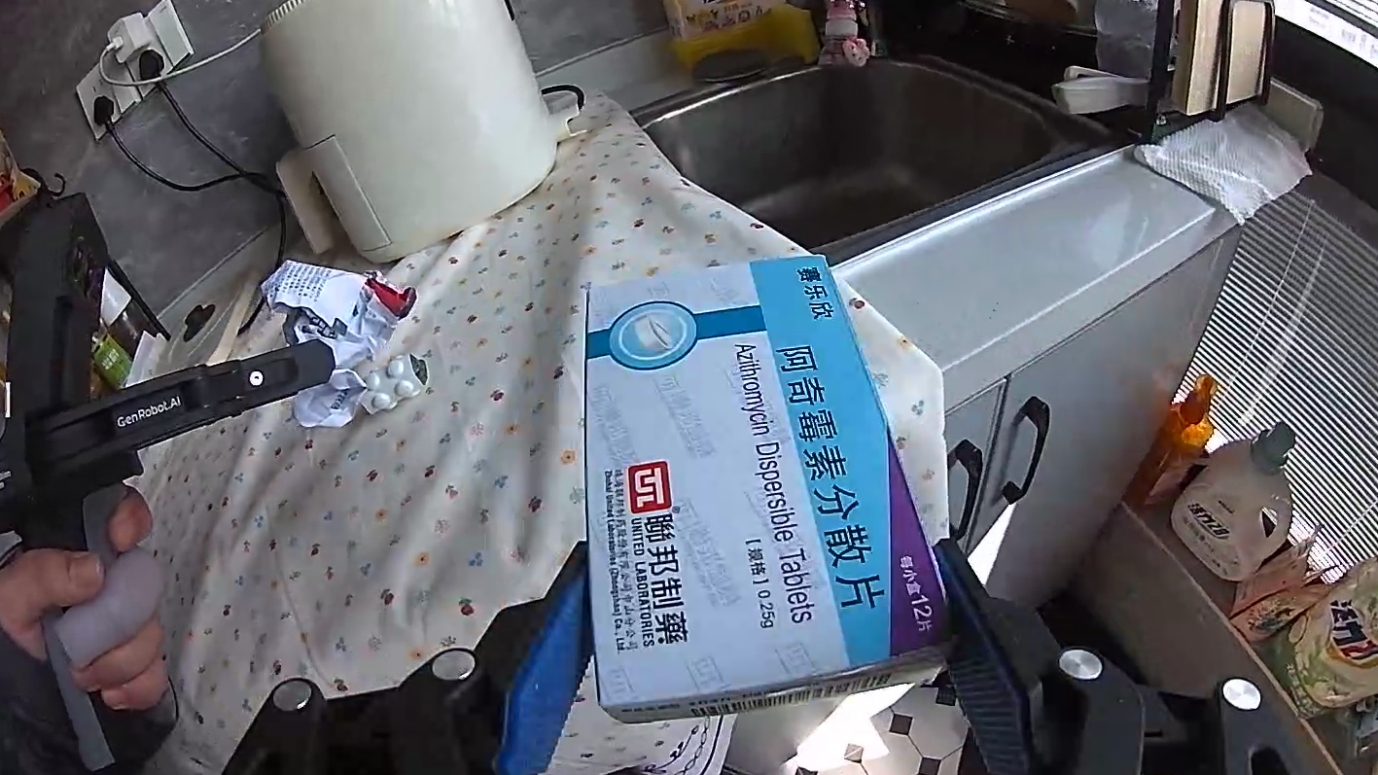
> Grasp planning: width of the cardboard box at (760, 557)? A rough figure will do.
A gripper closing on the cardboard box at (760, 557) needs an opening of about 6cm.
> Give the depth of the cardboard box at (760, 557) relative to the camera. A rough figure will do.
In camera coordinates, the cardboard box at (760, 557) has a depth of 10cm.
